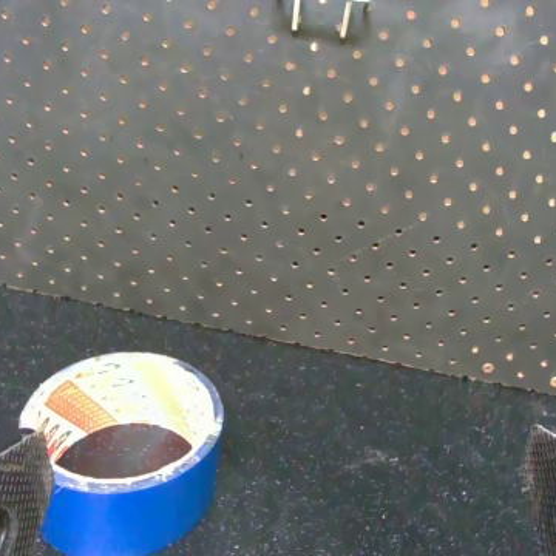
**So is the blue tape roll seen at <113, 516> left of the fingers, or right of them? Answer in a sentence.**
The blue tape roll seen at <113, 516> lies to the gripper's left.

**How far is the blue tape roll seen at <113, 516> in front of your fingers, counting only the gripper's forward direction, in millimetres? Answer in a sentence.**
The approach depth from the fingertips to the blue tape roll seen at <113, 516> is about 66 mm.

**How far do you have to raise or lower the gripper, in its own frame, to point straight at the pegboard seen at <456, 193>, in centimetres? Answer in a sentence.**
The gripper's vertical error to the pegboard seen at <456, 193>, expressed in its own frame, is 2.9 cm down.

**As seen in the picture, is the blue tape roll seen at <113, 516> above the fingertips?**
No.

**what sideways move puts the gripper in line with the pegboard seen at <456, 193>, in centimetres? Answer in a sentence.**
The lateral offset of the pegboard seen at <456, 193> from the gripper fingertips is 10.4 cm to the right.

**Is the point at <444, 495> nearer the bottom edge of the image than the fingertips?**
Yes.

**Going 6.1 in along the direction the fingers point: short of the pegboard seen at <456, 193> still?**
Yes.

